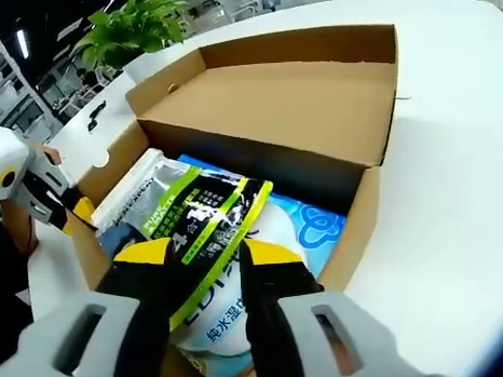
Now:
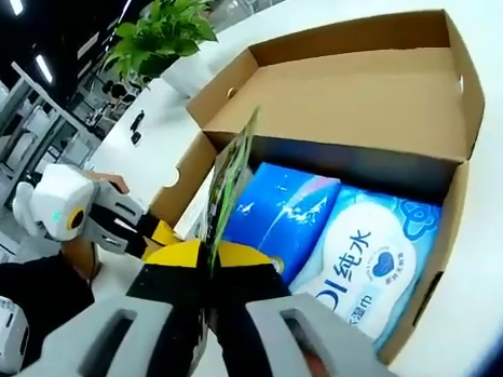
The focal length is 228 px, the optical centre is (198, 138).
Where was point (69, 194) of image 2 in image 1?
[5, 153]
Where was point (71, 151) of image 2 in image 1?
[33, 132]
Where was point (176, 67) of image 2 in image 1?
[139, 61]
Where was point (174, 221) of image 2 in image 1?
[98, 201]
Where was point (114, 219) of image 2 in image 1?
[47, 191]
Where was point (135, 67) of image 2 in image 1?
[99, 55]
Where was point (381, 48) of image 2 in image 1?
[327, 59]
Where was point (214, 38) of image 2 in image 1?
[180, 39]
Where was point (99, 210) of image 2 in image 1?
[32, 177]
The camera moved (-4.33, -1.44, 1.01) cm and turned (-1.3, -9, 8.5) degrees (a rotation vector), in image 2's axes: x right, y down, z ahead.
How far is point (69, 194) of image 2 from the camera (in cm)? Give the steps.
In image 1: (5, 153)
Lens distortion: too large to triangulate
Estimated depth ≈ 18.1 cm
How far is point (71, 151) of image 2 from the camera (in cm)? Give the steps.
In image 1: (33, 132)
Lens distortion: too large to triangulate
Estimated depth ≈ 219.6 cm
